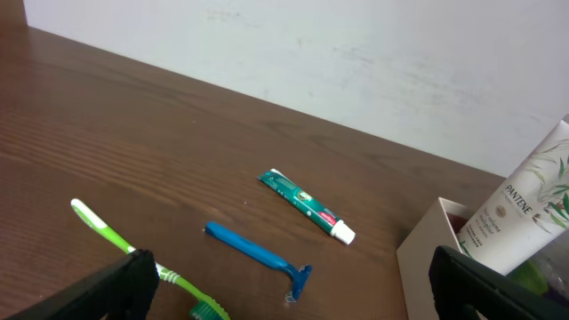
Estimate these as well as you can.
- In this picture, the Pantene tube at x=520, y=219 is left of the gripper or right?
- My answer: right.
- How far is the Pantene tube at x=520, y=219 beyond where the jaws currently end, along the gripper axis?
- It's 12.0 centimeters.
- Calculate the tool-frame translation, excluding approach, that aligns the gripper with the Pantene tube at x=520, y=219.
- It's 19.3 centimeters right and 7.5 centimeters down in the gripper's frame.
